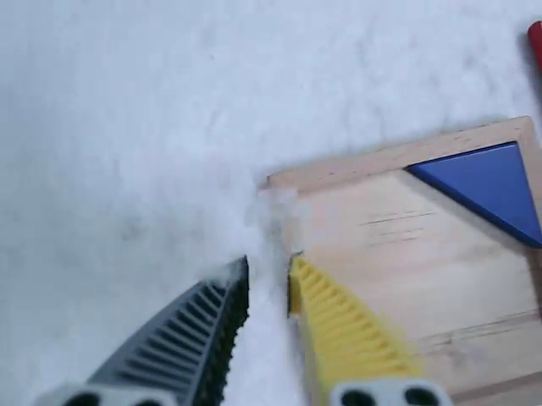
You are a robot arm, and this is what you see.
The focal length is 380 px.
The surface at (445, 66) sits 17.7 centimetres from the camera.
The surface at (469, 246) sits 17.1 centimetres from the camera.
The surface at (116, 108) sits 17.3 centimetres from the camera.
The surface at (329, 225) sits 17.0 centimetres from the camera.
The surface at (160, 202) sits 17.0 centimetres from the camera.
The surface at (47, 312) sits 16.5 centimetres from the camera.
